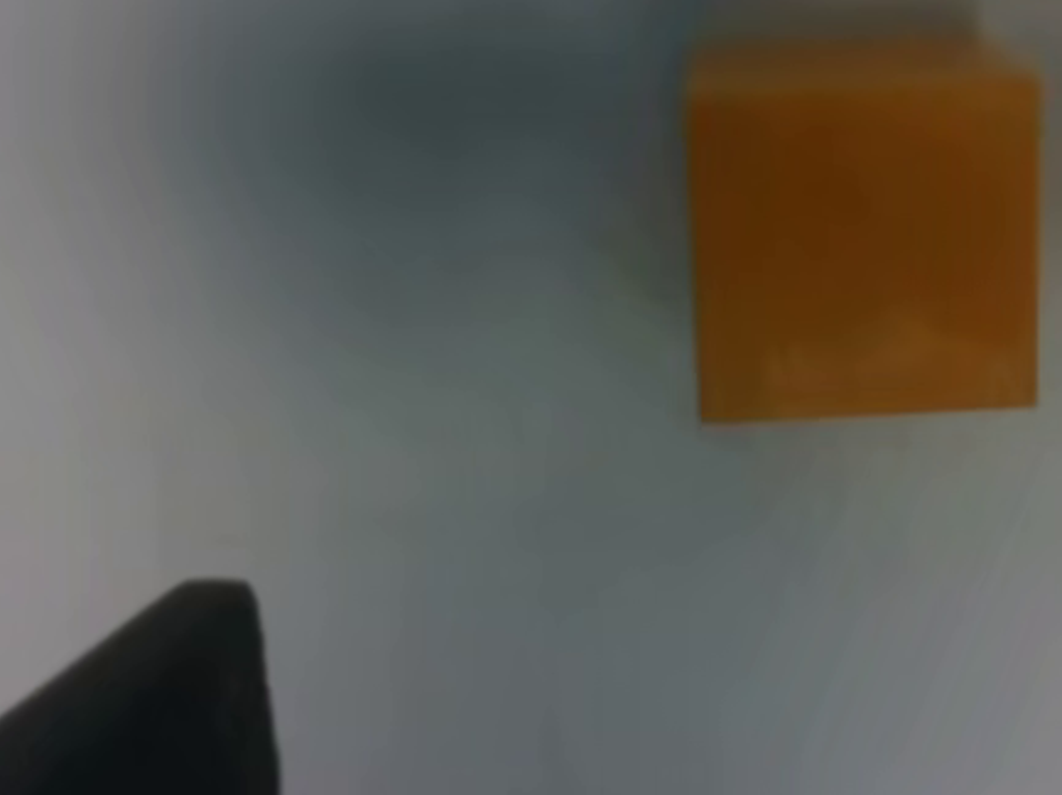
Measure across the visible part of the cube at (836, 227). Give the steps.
True size ≈ 4.3 cm
Edge pixels: (691, 235), (1041, 217)
Size in pixels = sqrt((1041 - 691)^2 + (235 - 217)^2) = 350 px
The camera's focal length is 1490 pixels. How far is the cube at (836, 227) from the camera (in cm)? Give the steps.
Depth = focal length * true size / size in pixels = 1490 * 4.3 / 350 = 18.3 cm
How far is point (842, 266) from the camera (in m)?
0.186
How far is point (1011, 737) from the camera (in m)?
0.254
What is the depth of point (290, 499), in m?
0.239
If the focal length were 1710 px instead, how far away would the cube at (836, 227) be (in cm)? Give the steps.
Depth = focal length * true size / size in pixels = 1710 * 4.3 / 350 = 21.0 cm
